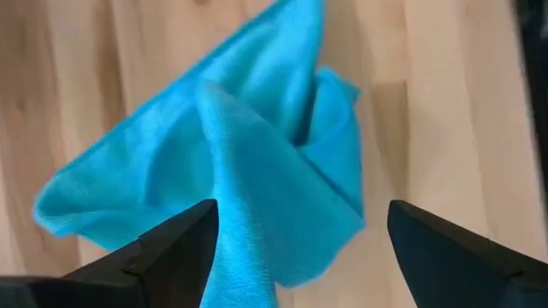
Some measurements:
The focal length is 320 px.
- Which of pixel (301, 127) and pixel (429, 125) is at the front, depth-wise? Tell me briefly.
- pixel (301, 127)
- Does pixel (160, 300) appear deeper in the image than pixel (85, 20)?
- No
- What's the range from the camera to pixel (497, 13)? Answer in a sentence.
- I'd estimate 261 mm.
